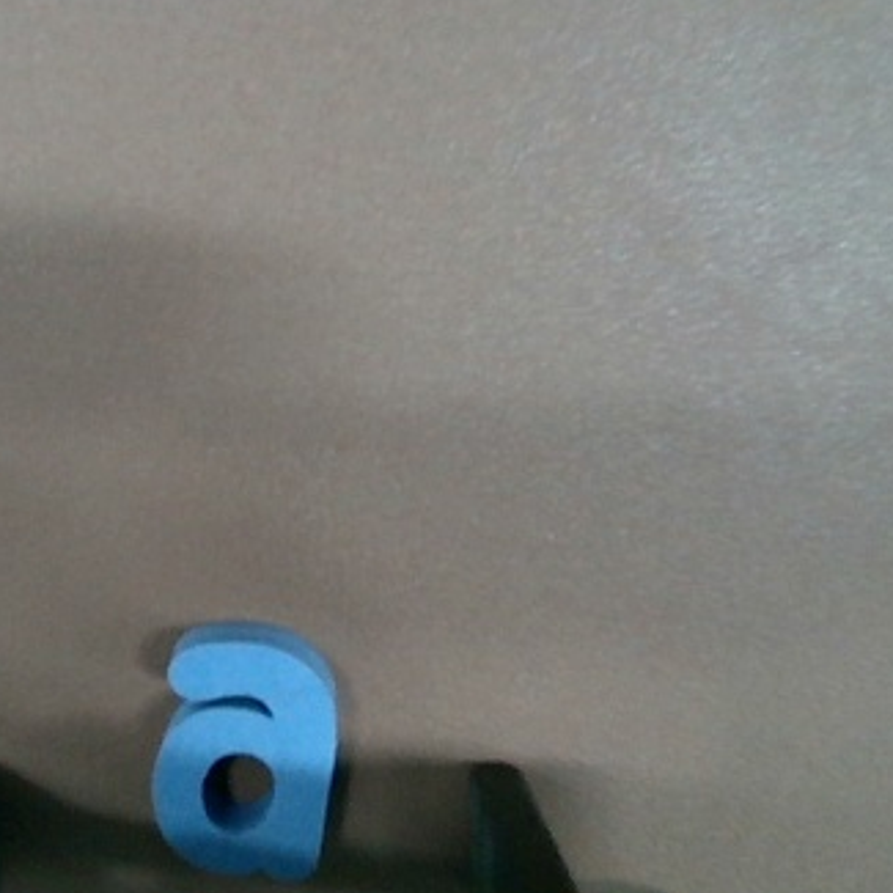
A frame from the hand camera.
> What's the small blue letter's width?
2.3 centimeters
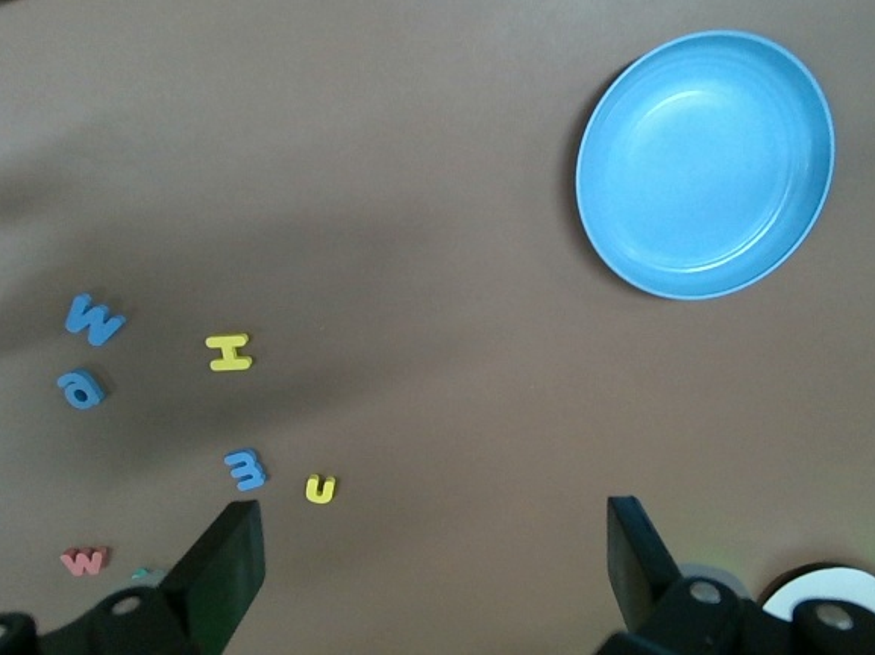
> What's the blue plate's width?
19.8 centimeters
